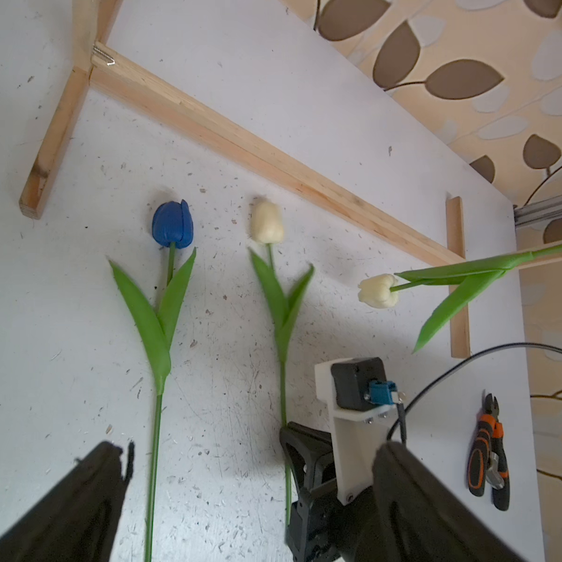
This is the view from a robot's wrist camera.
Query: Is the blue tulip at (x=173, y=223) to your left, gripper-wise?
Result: yes
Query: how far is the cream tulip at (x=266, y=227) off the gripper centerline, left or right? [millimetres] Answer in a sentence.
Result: The side offset from the fingertips to the cream tulip at (x=266, y=227) works out to 17 mm to the right.
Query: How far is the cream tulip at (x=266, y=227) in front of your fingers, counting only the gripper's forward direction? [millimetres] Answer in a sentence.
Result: Looking down the gripper's axis, the fingertips are behind the cream tulip at (x=266, y=227) by 284 mm.
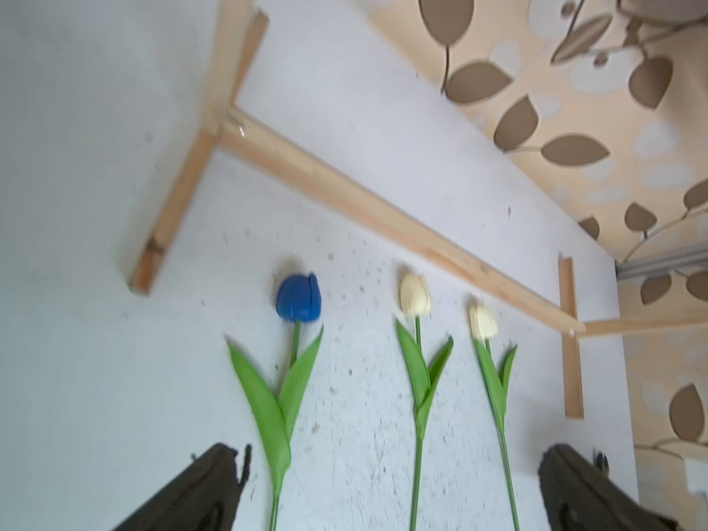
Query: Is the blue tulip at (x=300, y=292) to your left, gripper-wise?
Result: yes
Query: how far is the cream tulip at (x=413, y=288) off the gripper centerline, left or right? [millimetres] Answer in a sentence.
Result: The side offset from the fingertips to the cream tulip at (x=413, y=288) works out to 23 mm to the right.
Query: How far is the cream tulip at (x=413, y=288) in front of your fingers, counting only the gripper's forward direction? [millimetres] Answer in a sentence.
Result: Looking down the gripper's axis, the fingertips are behind the cream tulip at (x=413, y=288) by 243 mm.
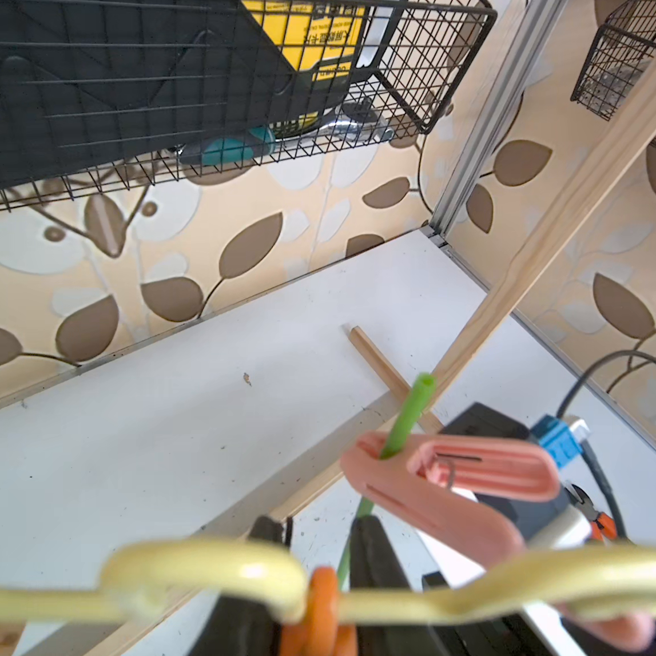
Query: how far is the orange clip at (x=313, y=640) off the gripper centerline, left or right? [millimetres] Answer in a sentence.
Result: The side offset from the fingertips to the orange clip at (x=313, y=640) works out to 1 mm to the left.
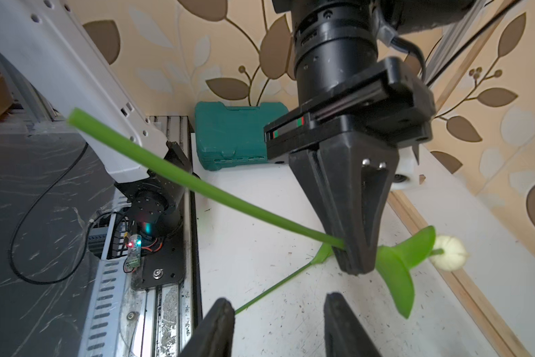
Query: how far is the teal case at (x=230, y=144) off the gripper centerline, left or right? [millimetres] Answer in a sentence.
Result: The side offset from the fingertips to the teal case at (x=230, y=144) works out to 103 mm to the left.
